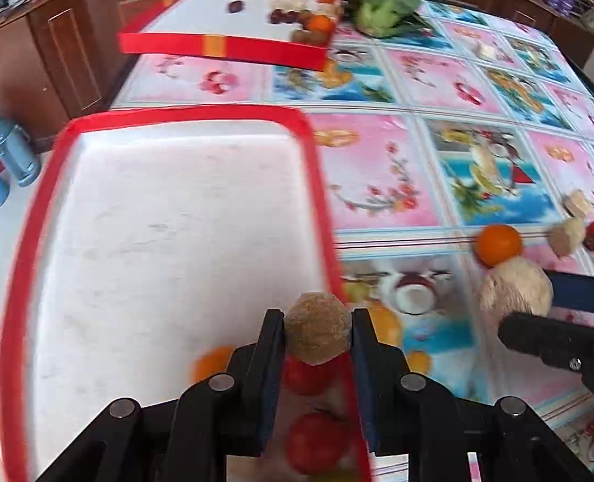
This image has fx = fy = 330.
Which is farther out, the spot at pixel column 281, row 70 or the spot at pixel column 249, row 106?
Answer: The spot at pixel column 281, row 70
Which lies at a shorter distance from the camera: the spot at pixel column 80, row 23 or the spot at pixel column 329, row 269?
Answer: The spot at pixel column 329, row 269
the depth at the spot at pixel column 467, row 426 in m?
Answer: 0.064 metres
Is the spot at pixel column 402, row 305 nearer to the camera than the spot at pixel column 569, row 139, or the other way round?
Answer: The spot at pixel column 402, row 305
